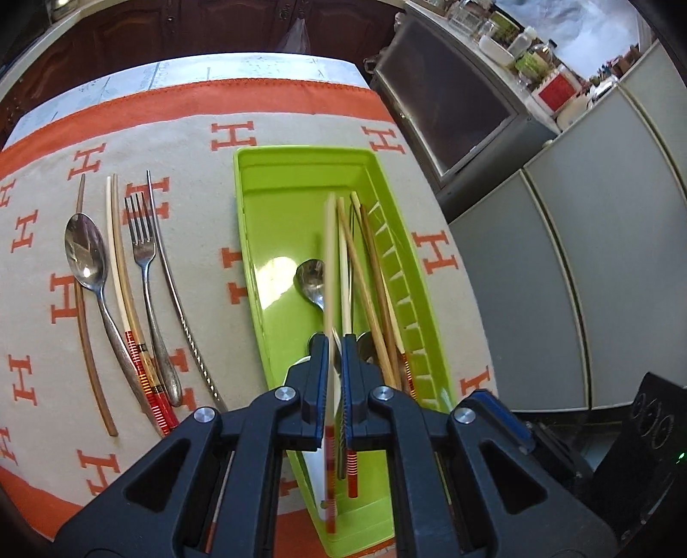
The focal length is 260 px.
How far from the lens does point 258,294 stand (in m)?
0.184

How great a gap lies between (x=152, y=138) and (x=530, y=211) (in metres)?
0.647

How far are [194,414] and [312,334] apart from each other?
0.126 metres

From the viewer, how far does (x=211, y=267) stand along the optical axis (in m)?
0.182

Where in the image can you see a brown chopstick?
(84, 328)

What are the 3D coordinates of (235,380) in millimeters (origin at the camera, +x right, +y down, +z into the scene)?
(-69, 76, 161)

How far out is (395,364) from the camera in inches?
7.03

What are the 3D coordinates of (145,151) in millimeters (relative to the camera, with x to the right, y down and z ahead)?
(-189, -117, 192)

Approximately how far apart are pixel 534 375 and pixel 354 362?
0.599 meters

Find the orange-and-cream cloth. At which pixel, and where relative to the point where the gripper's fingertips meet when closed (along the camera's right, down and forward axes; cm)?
(193, 129), offset (-14.7, -18.0, 8.5)

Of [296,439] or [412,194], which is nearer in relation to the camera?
[296,439]

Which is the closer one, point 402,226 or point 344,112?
point 402,226

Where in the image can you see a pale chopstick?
[329,258]

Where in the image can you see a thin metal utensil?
[172, 283]

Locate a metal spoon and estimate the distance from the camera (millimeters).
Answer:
(311,277), 188 millimeters

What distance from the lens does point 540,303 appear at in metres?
0.436

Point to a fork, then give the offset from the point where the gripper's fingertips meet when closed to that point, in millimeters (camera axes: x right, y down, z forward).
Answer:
(144, 253), offset (-149, -47, 35)

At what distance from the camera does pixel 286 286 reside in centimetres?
19.3

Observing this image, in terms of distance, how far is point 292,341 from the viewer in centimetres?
18.1

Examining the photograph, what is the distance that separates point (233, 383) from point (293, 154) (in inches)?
6.87

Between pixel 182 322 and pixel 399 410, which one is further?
pixel 182 322

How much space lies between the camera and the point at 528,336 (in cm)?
46.5

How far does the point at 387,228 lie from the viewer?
0.672 feet
